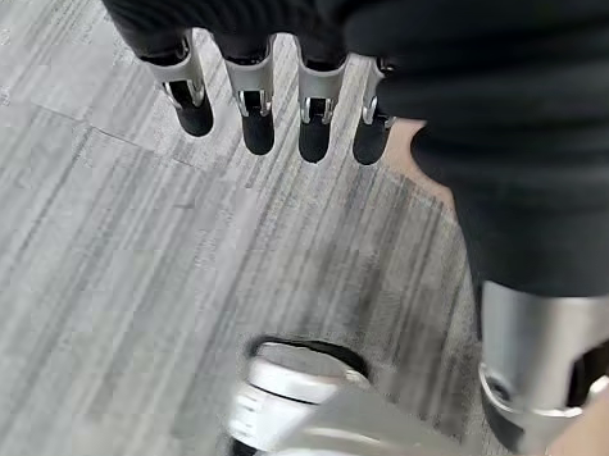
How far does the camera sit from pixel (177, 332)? 24.2 in.
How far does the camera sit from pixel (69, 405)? 22.5 in.
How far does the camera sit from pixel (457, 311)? 25.8 in.
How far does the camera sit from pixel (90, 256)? 25.2 in.
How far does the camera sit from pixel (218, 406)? 23.1 in.
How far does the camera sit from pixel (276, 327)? 24.8 in.
